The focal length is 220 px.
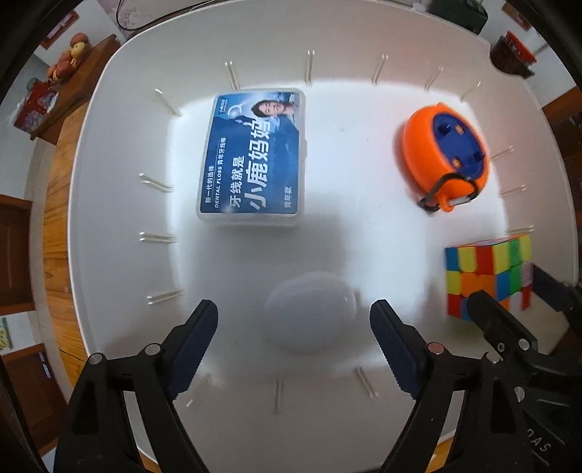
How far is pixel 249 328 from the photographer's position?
137mm

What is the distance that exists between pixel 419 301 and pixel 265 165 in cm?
13.7

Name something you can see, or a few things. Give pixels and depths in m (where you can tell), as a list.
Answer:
- white bin (120, 153): 0.088 m
- carabiner (431, 193): 0.119 m
- colourful puzzle cube (487, 277)
- blue dental floss box (253, 158): 0.109 m

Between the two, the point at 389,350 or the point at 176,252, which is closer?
the point at 389,350

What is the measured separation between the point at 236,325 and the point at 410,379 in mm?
109

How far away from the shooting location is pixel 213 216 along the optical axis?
0.109m

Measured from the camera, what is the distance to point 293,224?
0.461ft

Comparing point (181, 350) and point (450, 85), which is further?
point (450, 85)

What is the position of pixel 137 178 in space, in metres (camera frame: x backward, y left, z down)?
(-0.106, 0.092, -0.039)

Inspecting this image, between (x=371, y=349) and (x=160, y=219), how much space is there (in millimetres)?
168

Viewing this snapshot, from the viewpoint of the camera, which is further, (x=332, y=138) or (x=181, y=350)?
(x=332, y=138)

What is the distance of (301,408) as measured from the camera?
0.106 metres

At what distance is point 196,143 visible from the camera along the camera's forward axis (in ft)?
0.467

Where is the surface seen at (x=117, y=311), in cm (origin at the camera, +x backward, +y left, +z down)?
(-7.9, 8.3, 3.2)

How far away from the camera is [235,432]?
87 mm

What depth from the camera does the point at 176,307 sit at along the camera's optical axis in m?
0.132

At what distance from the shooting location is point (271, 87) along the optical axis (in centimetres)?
14.3

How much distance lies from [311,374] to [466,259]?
0.432ft
